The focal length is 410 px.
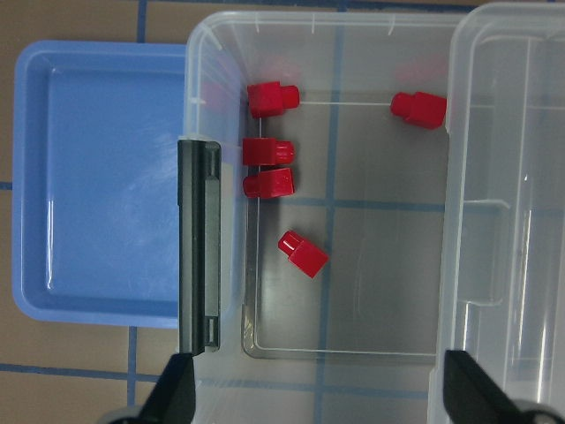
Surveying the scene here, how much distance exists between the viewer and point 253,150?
0.457 metres

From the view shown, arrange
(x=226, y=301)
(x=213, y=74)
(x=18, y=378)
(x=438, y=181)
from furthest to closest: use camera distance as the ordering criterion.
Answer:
(x=18, y=378) > (x=438, y=181) > (x=226, y=301) > (x=213, y=74)

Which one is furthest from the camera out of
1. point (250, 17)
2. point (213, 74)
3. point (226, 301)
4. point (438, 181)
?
point (438, 181)

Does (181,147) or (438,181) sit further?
(438,181)

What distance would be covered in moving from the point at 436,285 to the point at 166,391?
438 mm

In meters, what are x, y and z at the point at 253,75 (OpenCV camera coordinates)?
(-0.033, -0.147, 0.437)

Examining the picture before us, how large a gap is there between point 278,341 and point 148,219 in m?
0.220

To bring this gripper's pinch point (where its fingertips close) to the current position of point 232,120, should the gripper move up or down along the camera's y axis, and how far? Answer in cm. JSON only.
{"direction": "up", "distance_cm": 15.2}

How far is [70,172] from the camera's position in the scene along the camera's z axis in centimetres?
50.3

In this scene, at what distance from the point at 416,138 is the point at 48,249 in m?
0.471

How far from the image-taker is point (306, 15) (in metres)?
0.316

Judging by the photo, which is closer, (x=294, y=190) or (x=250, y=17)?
(x=250, y=17)

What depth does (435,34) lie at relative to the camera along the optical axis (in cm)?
31.5

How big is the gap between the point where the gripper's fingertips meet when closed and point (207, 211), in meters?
0.194

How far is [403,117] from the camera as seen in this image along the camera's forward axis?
0.470 m

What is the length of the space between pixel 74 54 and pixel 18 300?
299 millimetres

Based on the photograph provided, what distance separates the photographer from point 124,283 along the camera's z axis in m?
0.511

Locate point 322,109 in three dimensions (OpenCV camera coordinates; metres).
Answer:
(0.045, -0.123, 0.486)

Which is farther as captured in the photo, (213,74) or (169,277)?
(169,277)

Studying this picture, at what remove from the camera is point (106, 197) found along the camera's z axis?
50.4 centimetres

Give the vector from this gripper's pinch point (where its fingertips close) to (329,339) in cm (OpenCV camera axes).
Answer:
(4.3, 9.8, 34.5)

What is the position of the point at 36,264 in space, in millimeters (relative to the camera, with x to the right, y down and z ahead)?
(-304, 62, 500)

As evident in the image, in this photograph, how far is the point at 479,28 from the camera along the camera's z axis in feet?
0.951

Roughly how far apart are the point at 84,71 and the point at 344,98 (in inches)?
12.38

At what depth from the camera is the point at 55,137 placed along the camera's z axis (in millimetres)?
501

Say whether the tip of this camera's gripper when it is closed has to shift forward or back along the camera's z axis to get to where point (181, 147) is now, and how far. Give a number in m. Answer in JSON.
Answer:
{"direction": "forward", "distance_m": 0.162}

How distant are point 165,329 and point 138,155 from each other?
8.59 inches
